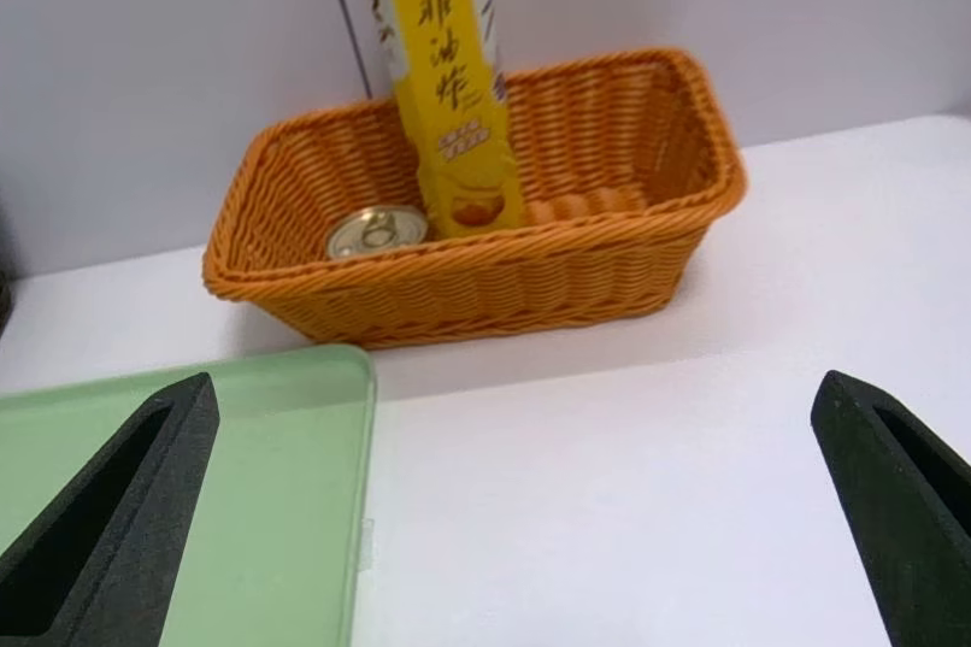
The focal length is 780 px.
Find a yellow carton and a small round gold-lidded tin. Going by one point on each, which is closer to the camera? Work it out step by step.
Yellow carton: pixel (424, 42), depth ~ 39.3 cm
Small round gold-lidded tin: pixel (387, 225), depth ~ 52.1 cm
Comparison: 39.3 < 52.1
Closer to the camera: yellow carton
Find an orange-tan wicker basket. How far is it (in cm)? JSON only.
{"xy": [623, 141], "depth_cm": 51.9}
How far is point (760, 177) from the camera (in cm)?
52.9
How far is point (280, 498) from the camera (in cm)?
42.3
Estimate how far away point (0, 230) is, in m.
0.620
